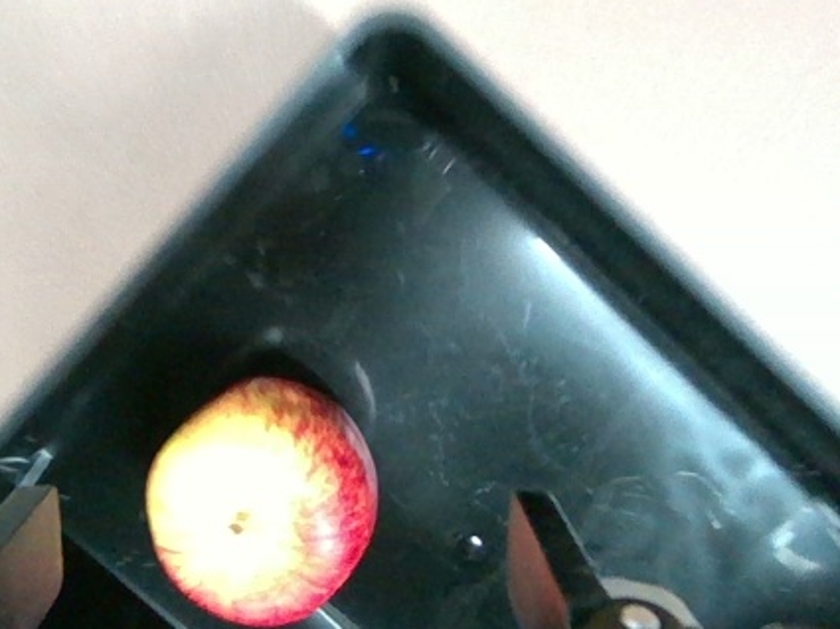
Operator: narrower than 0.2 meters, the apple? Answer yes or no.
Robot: yes
